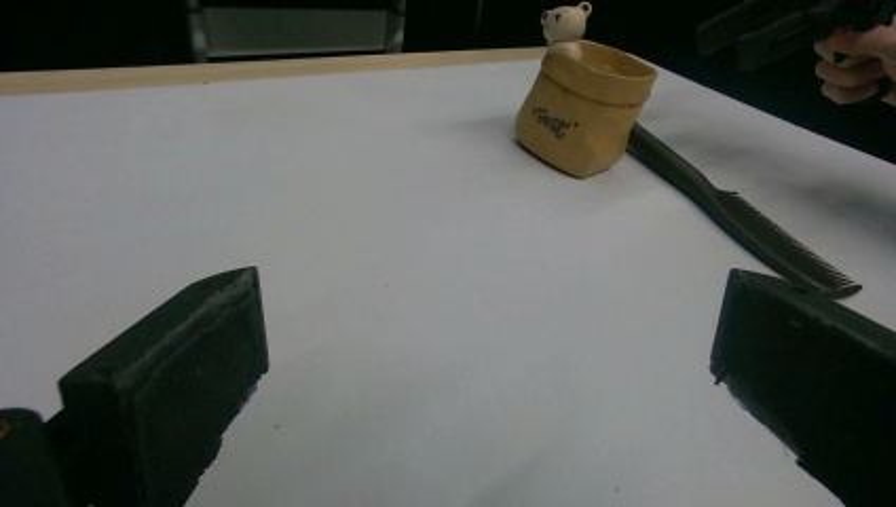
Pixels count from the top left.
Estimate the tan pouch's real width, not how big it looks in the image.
The tan pouch has a width of 0.075 m.
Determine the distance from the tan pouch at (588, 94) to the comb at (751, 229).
Going straight from the tan pouch at (588, 94) to the comb at (751, 229) covers 0.145 m.
